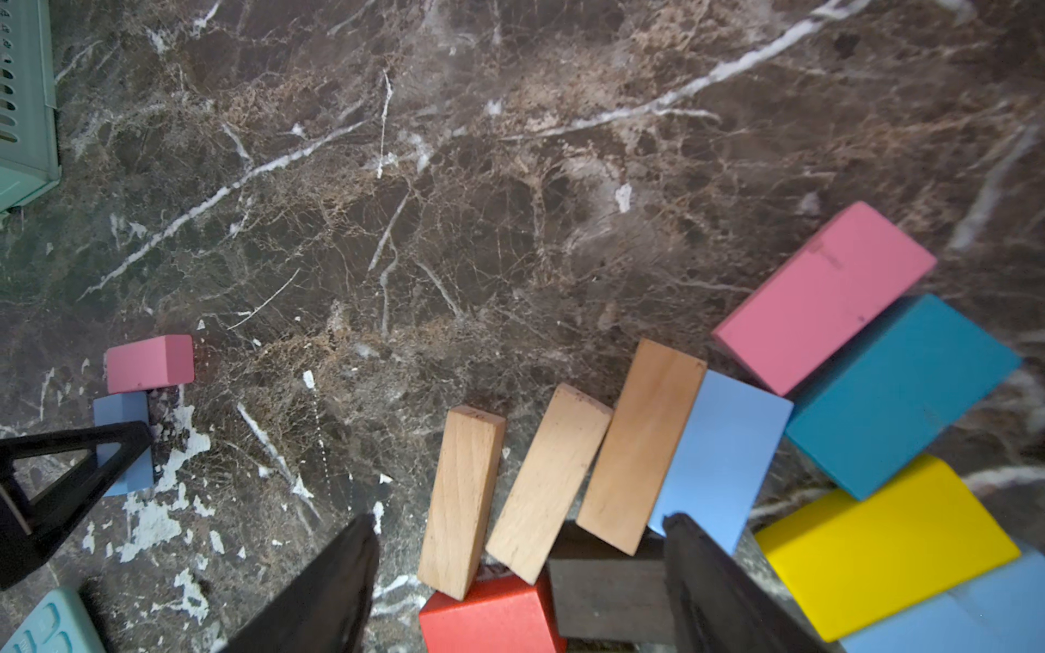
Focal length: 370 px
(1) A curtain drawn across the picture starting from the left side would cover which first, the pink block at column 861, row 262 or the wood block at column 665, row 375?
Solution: the wood block
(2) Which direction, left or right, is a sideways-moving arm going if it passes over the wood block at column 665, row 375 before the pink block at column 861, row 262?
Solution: right
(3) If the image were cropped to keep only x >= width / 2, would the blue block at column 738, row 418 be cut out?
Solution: no
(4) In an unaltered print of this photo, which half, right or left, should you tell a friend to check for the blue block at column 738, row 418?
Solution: right
